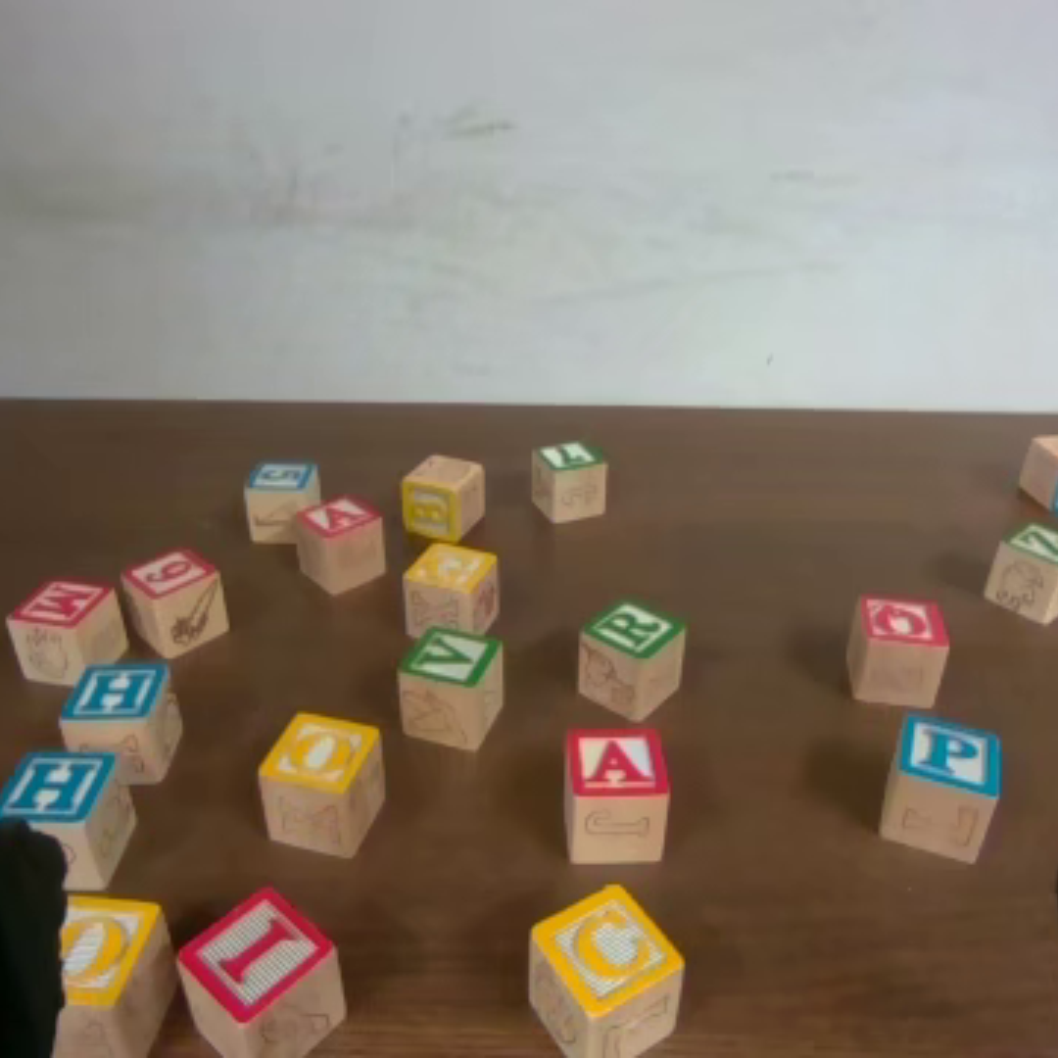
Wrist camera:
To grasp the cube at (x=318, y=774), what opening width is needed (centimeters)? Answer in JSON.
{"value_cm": 4.2}
